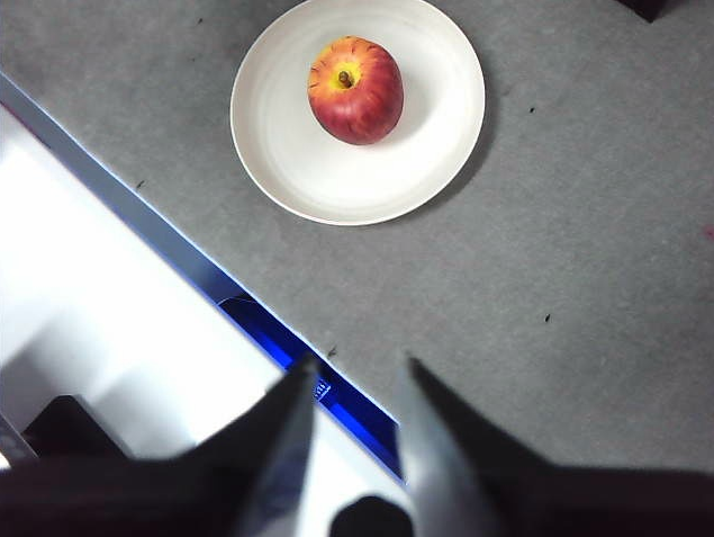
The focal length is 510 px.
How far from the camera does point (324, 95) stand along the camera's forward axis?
36.4 cm

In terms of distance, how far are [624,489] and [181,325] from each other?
38.4 centimetres

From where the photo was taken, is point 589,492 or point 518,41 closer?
point 589,492

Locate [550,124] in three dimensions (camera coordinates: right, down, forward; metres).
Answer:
(0.152, -0.113, 0.398)

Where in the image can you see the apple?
(357, 90)

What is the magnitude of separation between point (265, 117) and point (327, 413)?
0.24 meters

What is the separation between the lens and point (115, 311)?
415 mm

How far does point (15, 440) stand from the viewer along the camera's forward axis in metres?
0.35

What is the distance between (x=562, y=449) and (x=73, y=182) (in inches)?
17.51

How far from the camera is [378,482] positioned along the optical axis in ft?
1.20

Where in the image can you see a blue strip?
(265, 337)

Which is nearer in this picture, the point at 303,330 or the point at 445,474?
the point at 445,474

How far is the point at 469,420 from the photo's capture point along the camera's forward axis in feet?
0.29

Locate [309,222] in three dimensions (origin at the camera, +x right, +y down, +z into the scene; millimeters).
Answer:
(-38, -37, 409)

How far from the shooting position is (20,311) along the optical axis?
425 mm

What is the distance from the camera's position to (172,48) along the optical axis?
456 millimetres

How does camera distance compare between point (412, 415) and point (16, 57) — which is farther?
point (16, 57)

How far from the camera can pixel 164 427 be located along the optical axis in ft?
1.29
